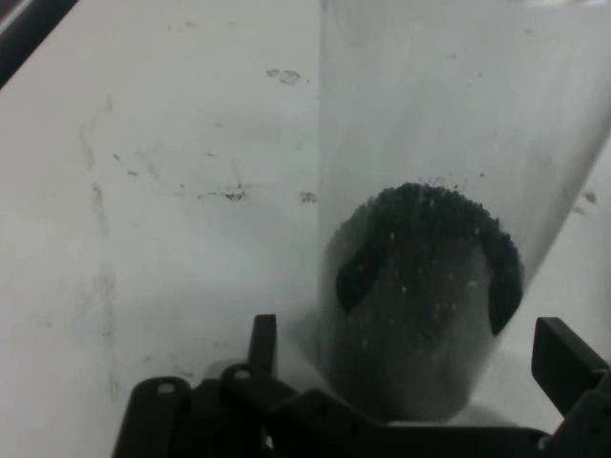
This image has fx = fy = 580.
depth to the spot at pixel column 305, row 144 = 30.0 centimetres
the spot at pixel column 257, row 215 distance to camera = 27.0 centimetres
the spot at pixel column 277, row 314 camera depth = 23.5 centimetres
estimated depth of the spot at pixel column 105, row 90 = 32.9 centimetres
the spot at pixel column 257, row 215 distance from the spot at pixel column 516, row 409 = 13.6 centimetres
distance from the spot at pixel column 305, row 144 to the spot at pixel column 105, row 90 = 12.2 centimetres
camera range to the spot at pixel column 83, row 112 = 31.7 centimetres
